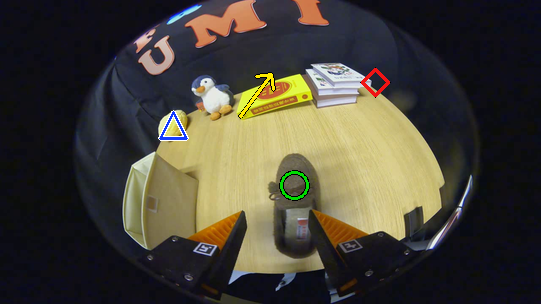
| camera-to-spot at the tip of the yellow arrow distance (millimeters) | 582 |
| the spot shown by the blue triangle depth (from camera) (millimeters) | 488 |
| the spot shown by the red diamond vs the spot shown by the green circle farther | spot shown by the red diamond |
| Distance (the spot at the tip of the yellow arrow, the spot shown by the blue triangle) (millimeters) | 549 |
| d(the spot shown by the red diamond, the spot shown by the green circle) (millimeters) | 798 |
